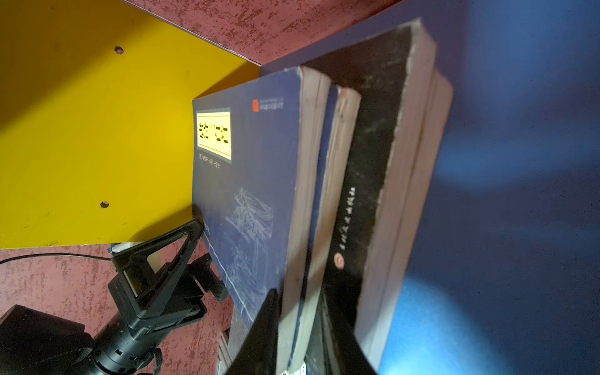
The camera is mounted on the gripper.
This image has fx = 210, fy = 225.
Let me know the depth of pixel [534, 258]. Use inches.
about 2.7 inches
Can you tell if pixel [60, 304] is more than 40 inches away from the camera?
no
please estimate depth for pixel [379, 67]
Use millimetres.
about 79 millimetres
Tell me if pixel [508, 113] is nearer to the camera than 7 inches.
yes
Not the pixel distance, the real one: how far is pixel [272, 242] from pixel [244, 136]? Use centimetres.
about 5.9 centimetres
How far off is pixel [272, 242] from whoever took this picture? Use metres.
about 0.097 metres
